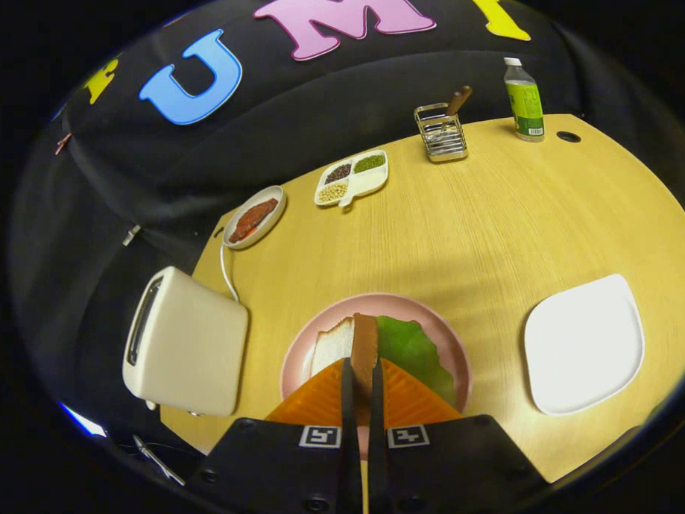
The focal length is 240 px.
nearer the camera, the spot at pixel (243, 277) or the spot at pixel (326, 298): The spot at pixel (326, 298)
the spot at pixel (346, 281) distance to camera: 32.3 cm
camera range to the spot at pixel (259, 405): 25.7 cm
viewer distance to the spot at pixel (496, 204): 28.0 cm
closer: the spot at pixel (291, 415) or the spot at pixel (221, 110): The spot at pixel (291, 415)
